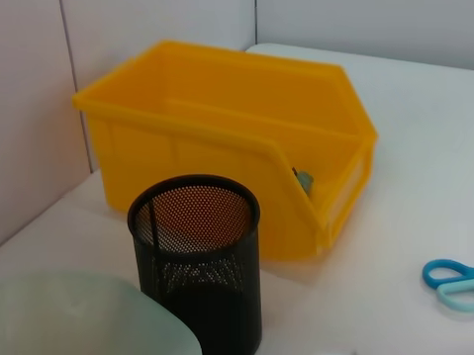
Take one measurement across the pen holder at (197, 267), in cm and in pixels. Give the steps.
Physical size ≈ 7.5 cm
Edge pixels: (137, 266), (258, 264)
Size in the image = √((258 - 137)² + (266 - 264)²) = 121 px
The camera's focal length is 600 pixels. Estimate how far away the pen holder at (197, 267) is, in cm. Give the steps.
Depth = focal length · physical size / size in the image = 600 · 7.5 / 121 = 37.2 cm
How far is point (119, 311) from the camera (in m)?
0.385
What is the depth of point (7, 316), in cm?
39.2
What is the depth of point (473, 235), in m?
0.490
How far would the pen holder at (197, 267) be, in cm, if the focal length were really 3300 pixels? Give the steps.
Depth = focal length · physical size / size in the image = 3300 · 7.5 / 121 = 204.5 cm
